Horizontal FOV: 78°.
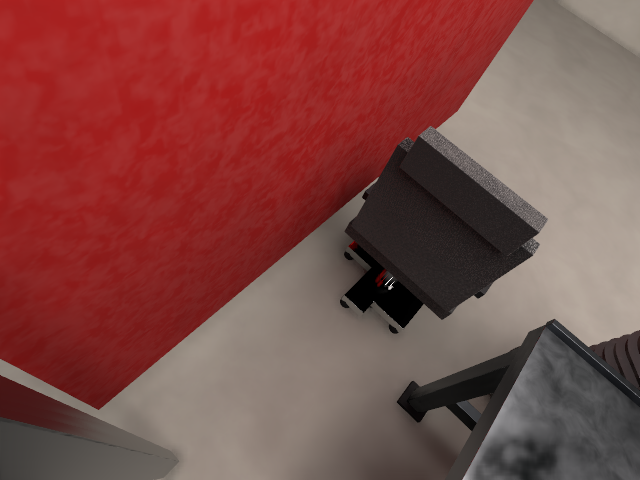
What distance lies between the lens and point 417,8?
946 mm

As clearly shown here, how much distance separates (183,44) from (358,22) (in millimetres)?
422

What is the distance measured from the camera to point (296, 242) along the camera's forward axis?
167.2 cm

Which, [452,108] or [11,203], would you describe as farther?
[452,108]

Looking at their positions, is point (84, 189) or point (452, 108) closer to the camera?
point (84, 189)

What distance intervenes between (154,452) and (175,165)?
0.61 m

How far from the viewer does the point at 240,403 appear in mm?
1556

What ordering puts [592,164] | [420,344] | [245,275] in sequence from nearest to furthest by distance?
[245,275] < [420,344] < [592,164]

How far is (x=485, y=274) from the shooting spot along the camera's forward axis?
1111mm

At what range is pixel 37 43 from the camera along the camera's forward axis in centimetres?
36.7

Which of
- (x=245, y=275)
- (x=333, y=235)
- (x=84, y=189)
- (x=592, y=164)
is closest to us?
(x=84, y=189)

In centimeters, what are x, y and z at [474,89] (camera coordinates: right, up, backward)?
(116.9, 113.9, -299.4)

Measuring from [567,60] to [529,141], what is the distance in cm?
137.2

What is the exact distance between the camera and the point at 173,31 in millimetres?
471

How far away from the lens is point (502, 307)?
207.1 centimetres

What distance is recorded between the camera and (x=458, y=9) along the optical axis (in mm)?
1168

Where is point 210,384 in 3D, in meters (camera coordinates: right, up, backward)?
(-0.433, -0.571, -1.564)

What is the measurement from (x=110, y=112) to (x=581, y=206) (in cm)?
291.5

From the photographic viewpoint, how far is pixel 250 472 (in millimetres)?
1450

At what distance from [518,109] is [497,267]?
7.980 feet

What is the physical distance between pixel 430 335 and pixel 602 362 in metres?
0.93

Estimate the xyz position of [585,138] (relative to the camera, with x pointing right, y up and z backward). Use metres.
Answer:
(2.026, 0.774, -3.018)

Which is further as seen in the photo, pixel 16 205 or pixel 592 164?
pixel 592 164
